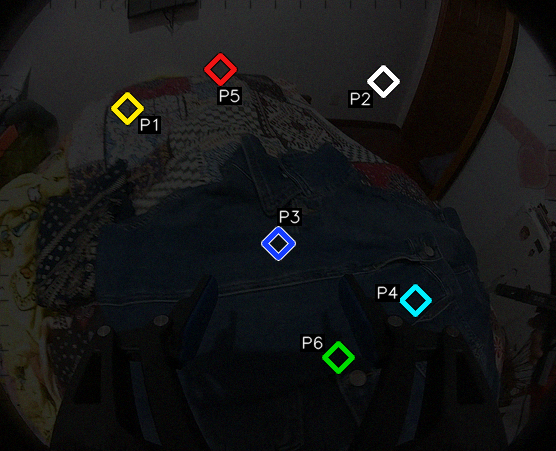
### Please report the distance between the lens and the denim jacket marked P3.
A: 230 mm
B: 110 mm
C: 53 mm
A

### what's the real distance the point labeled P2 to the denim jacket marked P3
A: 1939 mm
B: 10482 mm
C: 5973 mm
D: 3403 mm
A

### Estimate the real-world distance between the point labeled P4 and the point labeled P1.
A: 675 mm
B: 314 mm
A

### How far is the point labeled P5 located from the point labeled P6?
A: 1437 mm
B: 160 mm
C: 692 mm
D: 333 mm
A

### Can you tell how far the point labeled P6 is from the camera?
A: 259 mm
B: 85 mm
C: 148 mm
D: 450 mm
C

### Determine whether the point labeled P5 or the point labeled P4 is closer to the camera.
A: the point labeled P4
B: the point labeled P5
A

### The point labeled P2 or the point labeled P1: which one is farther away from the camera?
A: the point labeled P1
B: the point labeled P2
B

